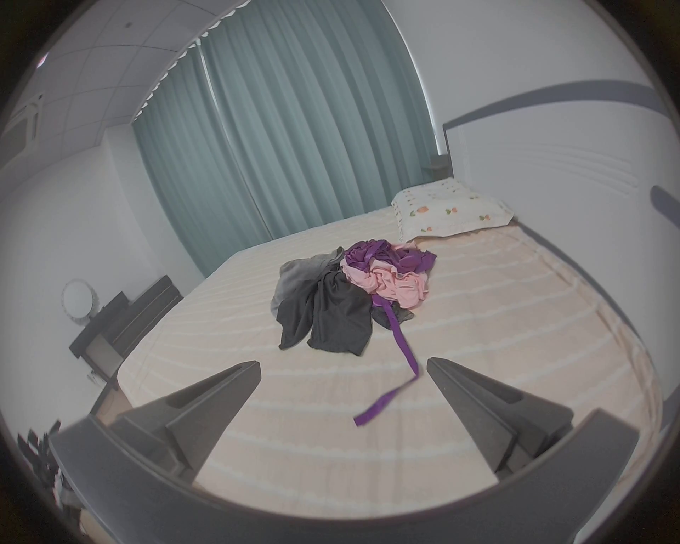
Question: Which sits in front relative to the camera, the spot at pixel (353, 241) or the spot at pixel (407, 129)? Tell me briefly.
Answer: Pretty sure it's the spot at pixel (353, 241).

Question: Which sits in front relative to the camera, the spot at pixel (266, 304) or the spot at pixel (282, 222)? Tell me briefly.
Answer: Pretty sure it's the spot at pixel (266, 304).

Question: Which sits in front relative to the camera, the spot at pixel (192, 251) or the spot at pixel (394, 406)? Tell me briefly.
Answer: Pretty sure it's the spot at pixel (394, 406).

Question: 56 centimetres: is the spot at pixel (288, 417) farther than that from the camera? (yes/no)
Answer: No.

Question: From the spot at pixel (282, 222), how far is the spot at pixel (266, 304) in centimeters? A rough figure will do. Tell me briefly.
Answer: They're about 130 centimetres apart.

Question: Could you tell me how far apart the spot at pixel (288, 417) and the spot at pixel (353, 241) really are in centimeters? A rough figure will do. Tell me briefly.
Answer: About 75 centimetres, straight-line.

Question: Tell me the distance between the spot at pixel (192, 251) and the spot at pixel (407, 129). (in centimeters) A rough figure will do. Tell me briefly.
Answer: approx 301 centimetres

